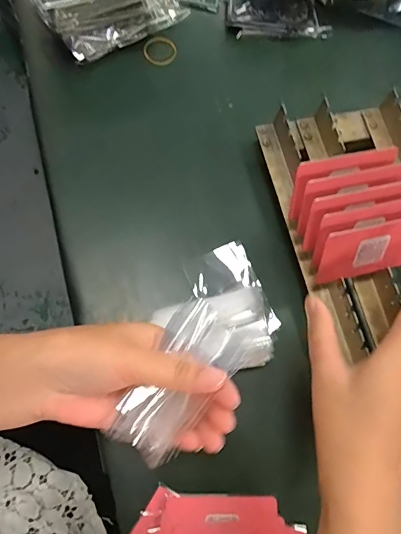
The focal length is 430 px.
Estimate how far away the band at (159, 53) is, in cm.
43.2
